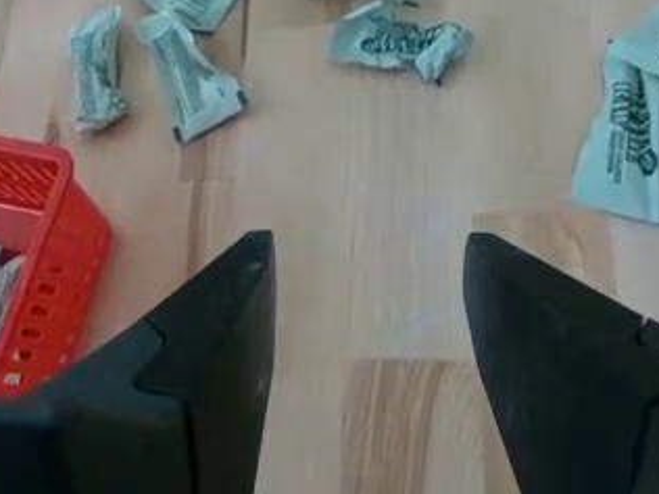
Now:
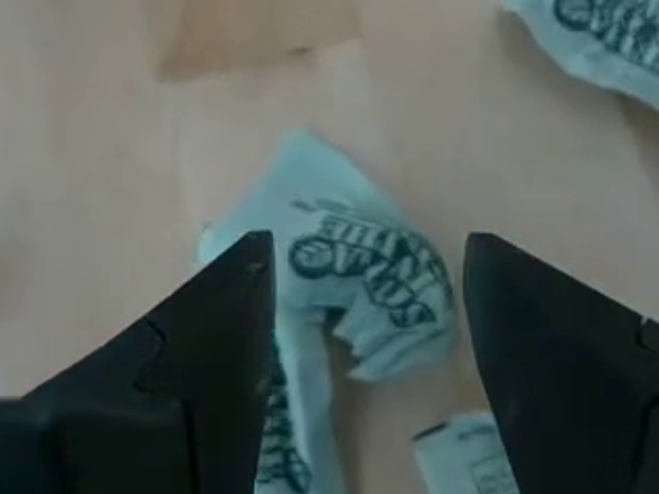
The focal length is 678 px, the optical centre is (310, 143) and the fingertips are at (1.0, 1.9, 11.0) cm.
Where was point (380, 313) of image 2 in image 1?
out of view
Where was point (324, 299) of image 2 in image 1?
out of view
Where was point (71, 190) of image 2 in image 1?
[528, 17]
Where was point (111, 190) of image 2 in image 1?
[550, 20]
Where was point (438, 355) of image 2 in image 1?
out of view
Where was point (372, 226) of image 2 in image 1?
out of view
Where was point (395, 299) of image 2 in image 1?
out of view
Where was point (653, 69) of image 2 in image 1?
out of view
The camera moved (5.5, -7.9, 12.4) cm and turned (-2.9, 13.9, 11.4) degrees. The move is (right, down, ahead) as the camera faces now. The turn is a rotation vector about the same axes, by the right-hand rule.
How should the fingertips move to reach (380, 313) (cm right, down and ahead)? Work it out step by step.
In image 1: out of view, so can't triangulate
Estimated depth ≈ 11.3 cm
Right of the camera = (x - centre x) * depth / focal length = (380 - 310) * 11.3 / 678 = 1.2 cm
Down from the camera = (y - centre y) * depth / focal length = (313 - 143) * 11.3 / 678 = 2.8 cm
From the fingertips = (right, down, depth) - fingertips = (1.2, 2.8, 11.3) - (1.0, 1.9, 11.0) = (0.2, 0.9, 0.3) cm
Would the fingertips close on that exact spot? maybe
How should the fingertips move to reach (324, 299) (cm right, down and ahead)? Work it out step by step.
In image 1: out of view, so can't triangulate
Estimated depth ≈ 11.6 cm
Right of the camera = (x - centre x) * depth / focal length = (324 - 310) * 11.6 / 678 = 0.2 cm
Down from the camera = (y - centre y) * depth / focal length = (299 - 143) * 11.6 / 678 = 2.7 cm
From the fingertips = (right, down, depth) - fingertips = (0.2, 2.7, 11.6) - (1.0, 1.9, 11.0) = (-0.8, 0.8, 0.6) cm
Would the fingertips close on that exact spot? yes
